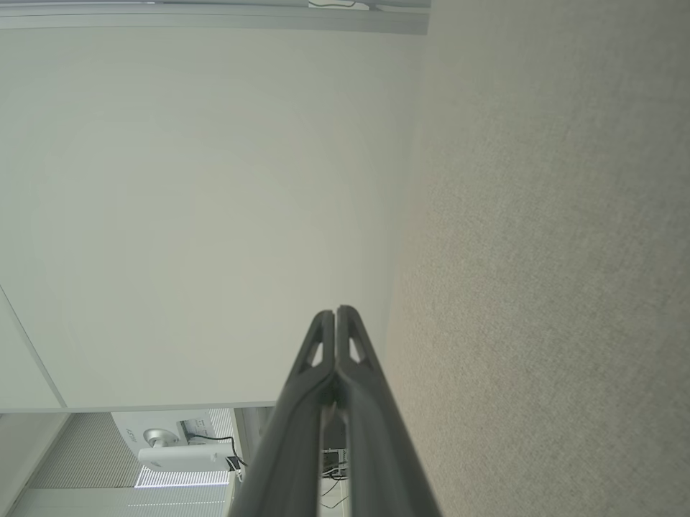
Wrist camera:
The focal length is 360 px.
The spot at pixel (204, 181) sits 719 mm from the camera.
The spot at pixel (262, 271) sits 820 mm from the camera.
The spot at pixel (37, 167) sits 647 mm from the camera.
